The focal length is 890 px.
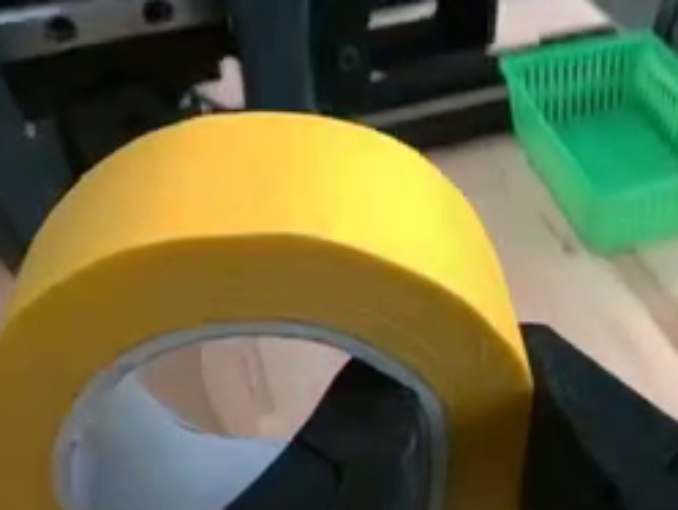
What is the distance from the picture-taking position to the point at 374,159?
87 mm

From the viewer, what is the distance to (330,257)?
74 millimetres

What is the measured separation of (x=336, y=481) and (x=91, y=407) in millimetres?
28

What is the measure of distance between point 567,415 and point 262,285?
0.029 metres

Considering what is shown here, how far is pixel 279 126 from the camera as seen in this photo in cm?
8.7

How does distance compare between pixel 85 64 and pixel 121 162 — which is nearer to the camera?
pixel 121 162

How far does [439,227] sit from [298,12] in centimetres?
8.0

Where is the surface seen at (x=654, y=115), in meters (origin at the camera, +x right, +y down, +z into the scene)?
(0.218, -0.096, 0.591)

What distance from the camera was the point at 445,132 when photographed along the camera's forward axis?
603 millimetres

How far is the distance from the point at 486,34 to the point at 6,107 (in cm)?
12.6

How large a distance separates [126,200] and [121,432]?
0.031 meters

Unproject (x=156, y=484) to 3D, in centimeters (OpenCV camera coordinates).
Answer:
(-2.0, 2.6, 10.1)

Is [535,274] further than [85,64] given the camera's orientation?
Yes

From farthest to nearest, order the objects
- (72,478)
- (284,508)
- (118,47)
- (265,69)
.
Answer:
(118,47) > (265,69) > (72,478) > (284,508)

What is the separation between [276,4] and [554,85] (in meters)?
0.476

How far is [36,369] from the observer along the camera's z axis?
8.1 centimetres

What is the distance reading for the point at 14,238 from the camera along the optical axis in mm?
129

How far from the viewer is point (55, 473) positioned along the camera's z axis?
0.087 meters

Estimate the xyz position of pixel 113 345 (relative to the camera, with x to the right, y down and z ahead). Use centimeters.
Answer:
(-2.0, 0.8, 7.9)

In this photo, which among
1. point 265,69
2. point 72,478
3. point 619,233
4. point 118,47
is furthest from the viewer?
point 619,233

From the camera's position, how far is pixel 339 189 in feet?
0.261

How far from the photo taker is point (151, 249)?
0.243ft

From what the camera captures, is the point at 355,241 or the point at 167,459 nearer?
the point at 355,241
